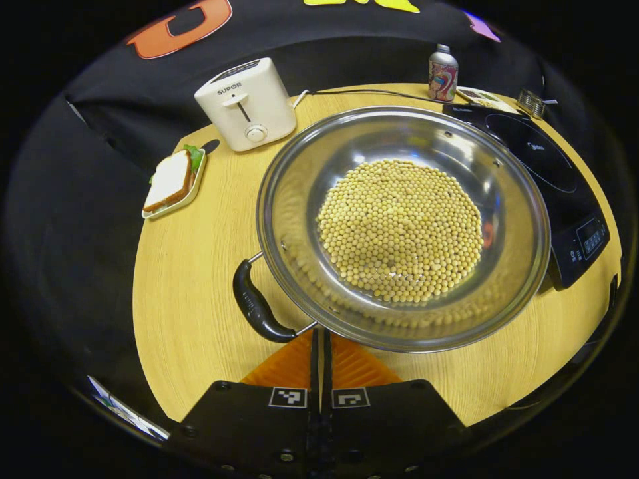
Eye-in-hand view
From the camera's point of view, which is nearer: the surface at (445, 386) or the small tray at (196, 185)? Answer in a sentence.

Depth-wise, of the surface at (445, 386) and the small tray at (196, 185), the nearer is the surface at (445, 386).

